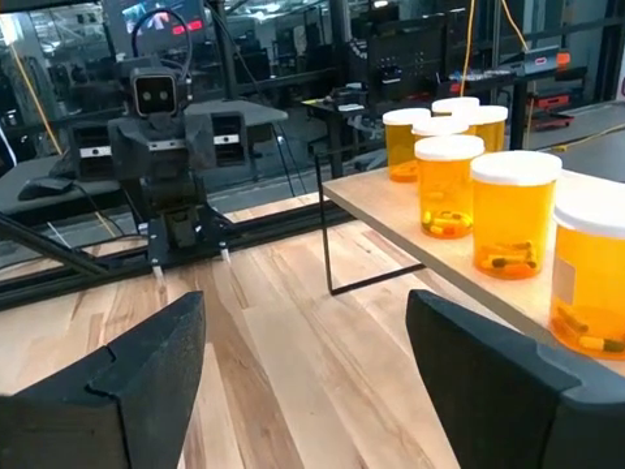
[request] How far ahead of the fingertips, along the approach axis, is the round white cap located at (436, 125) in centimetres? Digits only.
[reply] 28.5
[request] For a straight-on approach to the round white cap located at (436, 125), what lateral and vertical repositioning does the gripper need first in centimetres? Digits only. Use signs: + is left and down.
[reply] -13.4, -1.5
